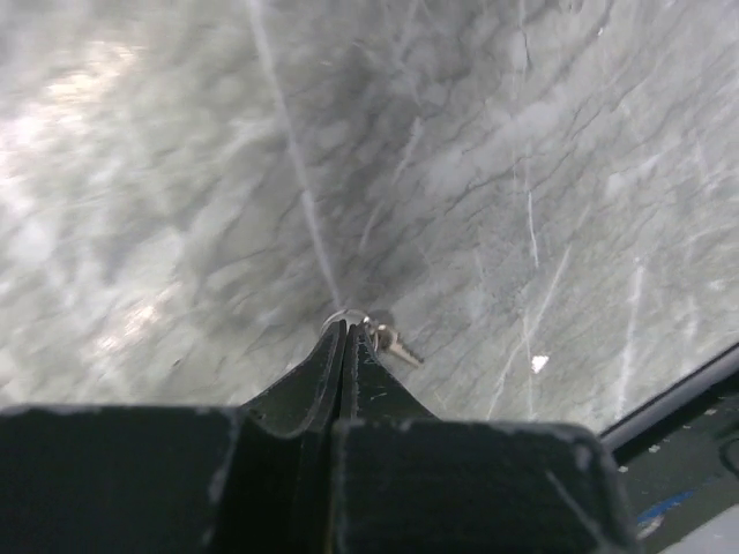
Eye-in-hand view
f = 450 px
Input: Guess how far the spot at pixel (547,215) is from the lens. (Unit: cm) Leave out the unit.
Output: 16.4
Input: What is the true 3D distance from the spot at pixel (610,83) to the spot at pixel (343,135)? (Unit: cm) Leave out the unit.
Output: 9.1
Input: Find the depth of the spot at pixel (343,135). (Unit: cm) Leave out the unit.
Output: 13.3
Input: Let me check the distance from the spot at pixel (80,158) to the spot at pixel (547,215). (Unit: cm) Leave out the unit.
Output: 14.9
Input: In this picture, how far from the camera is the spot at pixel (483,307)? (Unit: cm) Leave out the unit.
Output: 17.6
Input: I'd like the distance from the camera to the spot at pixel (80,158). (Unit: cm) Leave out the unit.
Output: 11.8
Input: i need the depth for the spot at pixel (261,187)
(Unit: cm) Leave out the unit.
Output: 13.4
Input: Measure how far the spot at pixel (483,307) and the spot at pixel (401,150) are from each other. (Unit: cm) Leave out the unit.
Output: 7.1
